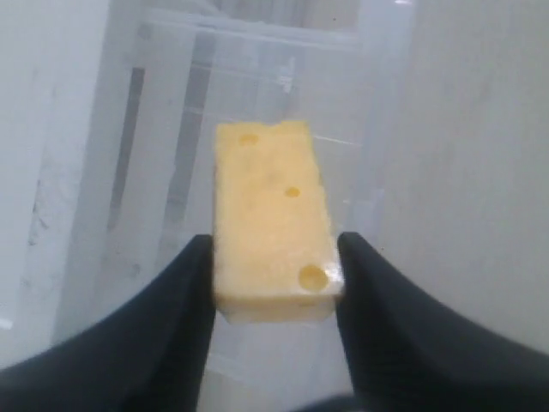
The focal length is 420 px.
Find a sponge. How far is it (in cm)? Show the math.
Position in the image: (270, 223)
Endpoints: (213, 223), (329, 219)
Size in the image = sqrt((329 - 213)^2 + (223 - 219)^2) = 116 px
True size ≈ 3.2 cm
Distance from the camera = focal length * true size / size in the image = 420 * 3.2 / 116 = 11.6 cm
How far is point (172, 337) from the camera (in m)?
0.075
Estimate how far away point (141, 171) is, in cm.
21.7
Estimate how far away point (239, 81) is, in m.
0.287
